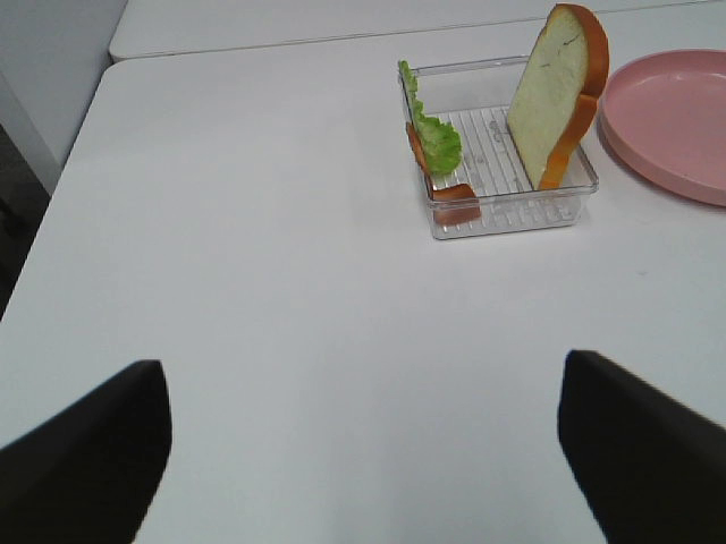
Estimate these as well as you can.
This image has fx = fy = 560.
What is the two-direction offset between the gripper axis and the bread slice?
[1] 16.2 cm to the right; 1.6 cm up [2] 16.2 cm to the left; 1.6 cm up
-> 1
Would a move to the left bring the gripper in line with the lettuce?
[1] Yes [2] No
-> 2
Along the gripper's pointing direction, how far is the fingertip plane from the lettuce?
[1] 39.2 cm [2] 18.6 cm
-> 1
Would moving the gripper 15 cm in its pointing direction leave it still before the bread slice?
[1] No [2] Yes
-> 2
